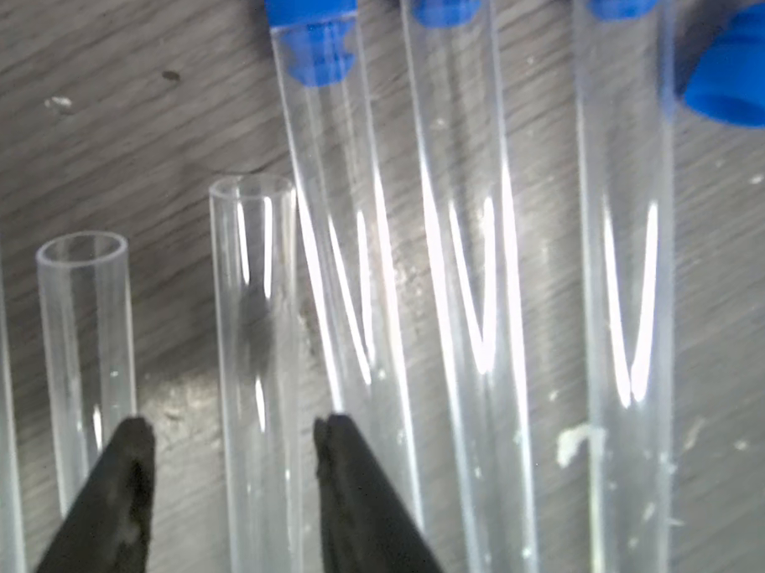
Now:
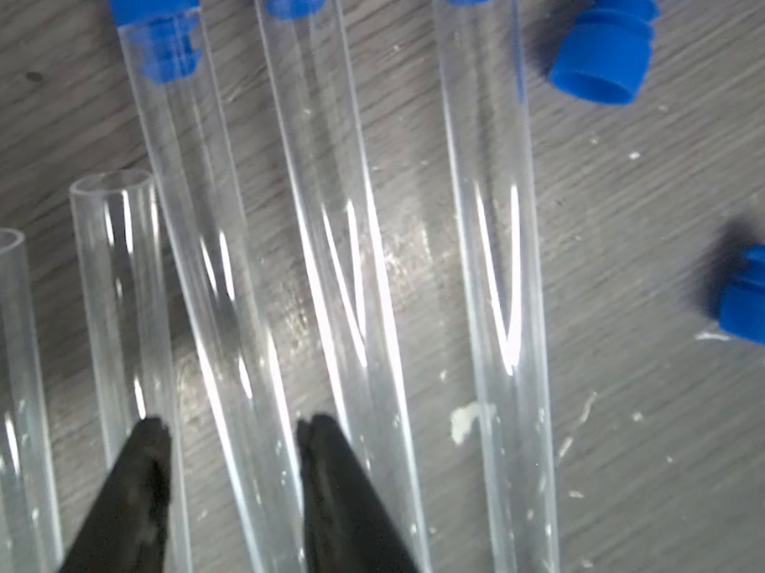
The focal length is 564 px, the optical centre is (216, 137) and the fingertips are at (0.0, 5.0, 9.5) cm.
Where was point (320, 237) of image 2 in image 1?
[448, 248]
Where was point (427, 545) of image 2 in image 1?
[533, 569]
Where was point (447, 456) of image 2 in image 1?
[552, 478]
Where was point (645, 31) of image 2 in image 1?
out of view
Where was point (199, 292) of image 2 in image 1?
[330, 298]
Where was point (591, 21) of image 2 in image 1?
[734, 41]
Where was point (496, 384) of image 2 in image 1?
[610, 407]
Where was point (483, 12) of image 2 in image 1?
[623, 28]
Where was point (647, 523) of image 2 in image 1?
[744, 554]
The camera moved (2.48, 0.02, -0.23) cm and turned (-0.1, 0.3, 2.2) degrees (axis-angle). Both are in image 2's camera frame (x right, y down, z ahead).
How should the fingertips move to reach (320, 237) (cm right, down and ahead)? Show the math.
In image 1: (448, 248)
Lens distortion: small
Corrected for the turn = (448, 248) rotated by (0.1, -0.3, -2.2) degrees = (449, 238)
Disparity in x = 449 - 320 = 129 px
Pixels from centre = 449 - 216 = 233 px
Depth = (focal length × move right - pixels from centre × move ahead) / disparity = (564 × 2.48 - 233 × (-0.23)) / 129 = (1398.72 - (-53.59)) / 129 = 1452.31 / 129 = 11.3 cm
Right of the camera = (x - centre x) × depth / focal length = (320 - 216) × 11.3 / 564 = 2.1 cm
Down from the camera = (y - centre y) × depth / focal length = (237 - 137) × 11.3 / 564 = 2.0 cm
Offset = (right, down, depth) - fingertips = (2.1, 2.0, 11.3) - (0.0, 5.0, 9.5) = (2.1, -3.0, 1.8) cm
Is that point where the fingertips would close? no
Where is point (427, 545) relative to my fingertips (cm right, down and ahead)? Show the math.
In image 1: (533, 569)
Lens distortion: small
Corrected for the turn = (533, 569) rotated by (0.1, -0.3, -2.2) degrees = (545, 554)
Disparity in x = 545 - 427 = 118 px
Pixels from centre = 545 - 216 = 329 px
Depth = (focal length × move right - pixels from centre × move ahead) / disparity = (564 × 2.48 - 329 × (-0.23)) / 118 = (1398.72 - (-75.67)) / 118 = 1474.39 / 118 = 12.5 cm
Right of the camera ≈ 4.7 cm
Down from the camera ≈ 8.5 cm
Offset = (right, down, depth) - fingertips = (4.7, 8.5, 12.5) - (0.0, 5.0, 9.5) = (4.7, 3.5, 3.0) cm
Is that point where the fingertips would close? no
